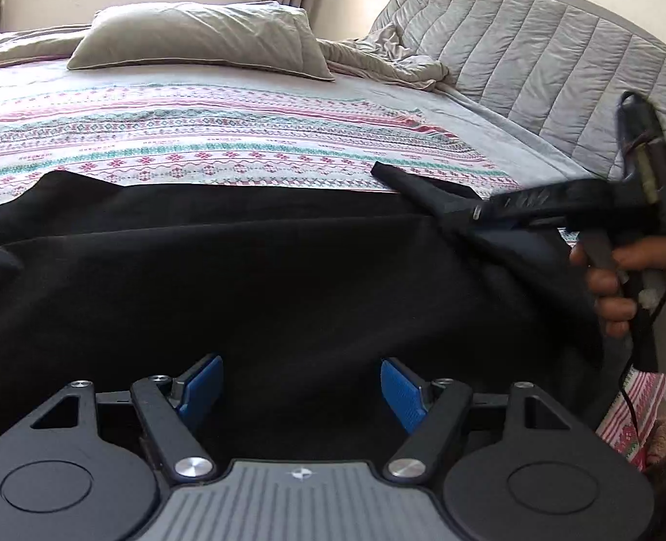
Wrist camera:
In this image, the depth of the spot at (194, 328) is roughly 150 millimetres.
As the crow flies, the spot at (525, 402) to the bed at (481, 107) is 1328 millimetres.
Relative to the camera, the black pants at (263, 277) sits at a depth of 180 millimetres.
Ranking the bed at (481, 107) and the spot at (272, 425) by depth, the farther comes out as the bed at (481, 107).
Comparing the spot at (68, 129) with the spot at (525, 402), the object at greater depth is the spot at (68, 129).
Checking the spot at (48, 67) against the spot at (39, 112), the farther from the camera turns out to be the spot at (48, 67).
